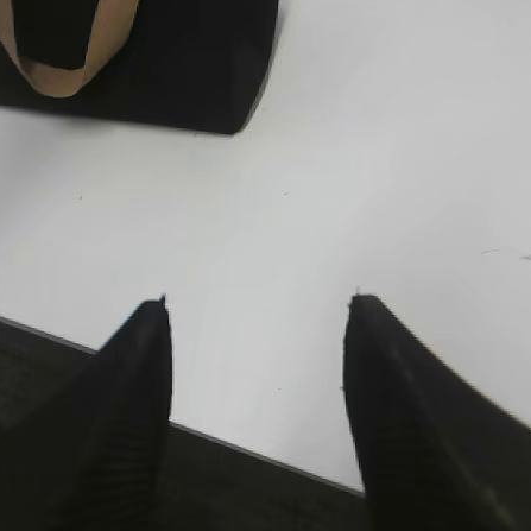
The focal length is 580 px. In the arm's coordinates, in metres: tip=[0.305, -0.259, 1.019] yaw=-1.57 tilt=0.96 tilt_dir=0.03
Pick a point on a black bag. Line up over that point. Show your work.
Black bag: at (187, 68)
Spot straight below the gripper: (267, 489)
Error right in the image ≈ -0.051 m
Error up in the image ≈ 0.262 m
Image right, in the arm's axes = (cos(yaw), sin(yaw)) = (cos(-1.57), sin(-1.57)) = (0.001, -1.000)
Image up, in the arm's axes = (-sin(yaw), cos(yaw)) = (1.000, 0.001)
Move = error right × image right + error up × image up = -0.051 × (0.001, -1.000) + 0.262 × (1.000, 0.001) = (0.262, 0.051) m
Goal = tip + move = (0.305, -0.259) + (0.262, 0.051) = (0.567, -0.208) m
Length of the move = √(0.262² + 0.051²) = 0.267 m
Lined up before moving (within 0.02 m)? 0.267 ≥ 0.02, so no
